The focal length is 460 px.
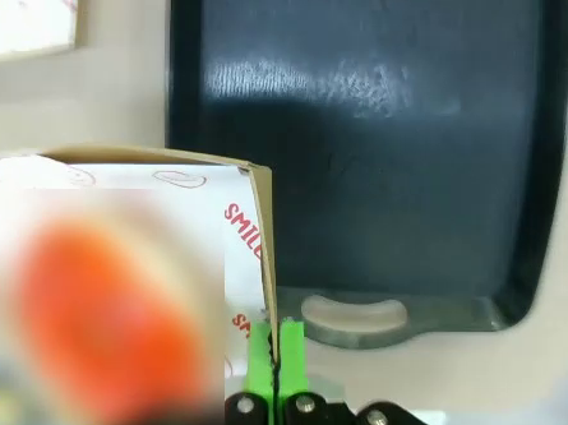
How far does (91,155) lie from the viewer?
0.507 feet

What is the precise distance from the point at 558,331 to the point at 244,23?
37.9 centimetres

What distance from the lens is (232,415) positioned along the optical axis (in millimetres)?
96

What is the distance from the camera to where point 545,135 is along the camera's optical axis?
0.31 meters

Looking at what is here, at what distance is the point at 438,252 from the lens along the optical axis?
1.144 ft

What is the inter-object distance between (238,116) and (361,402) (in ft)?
0.91

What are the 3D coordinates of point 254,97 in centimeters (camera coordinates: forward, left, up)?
(32.2, 2.1, 8.2)

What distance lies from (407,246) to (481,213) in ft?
0.21

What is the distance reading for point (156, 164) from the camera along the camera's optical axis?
14.4 cm

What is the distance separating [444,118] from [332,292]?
16.0cm

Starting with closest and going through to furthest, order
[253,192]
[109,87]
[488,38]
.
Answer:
[253,192] < [488,38] < [109,87]

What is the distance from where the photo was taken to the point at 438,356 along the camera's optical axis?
0.38 m

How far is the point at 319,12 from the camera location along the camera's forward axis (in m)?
0.30

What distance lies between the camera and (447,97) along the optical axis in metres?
0.31

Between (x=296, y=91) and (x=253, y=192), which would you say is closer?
(x=253, y=192)

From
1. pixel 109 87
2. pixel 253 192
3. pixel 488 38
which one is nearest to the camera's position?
pixel 253 192

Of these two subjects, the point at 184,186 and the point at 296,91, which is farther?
the point at 296,91

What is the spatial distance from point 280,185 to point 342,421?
0.819ft

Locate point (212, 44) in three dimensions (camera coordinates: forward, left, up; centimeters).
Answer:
(31.2, 5.0, 12.0)

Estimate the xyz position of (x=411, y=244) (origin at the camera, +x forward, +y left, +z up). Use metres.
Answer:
(0.347, -0.099, -0.024)

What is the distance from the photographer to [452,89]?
0.31 metres

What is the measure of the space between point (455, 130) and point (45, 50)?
32.5cm
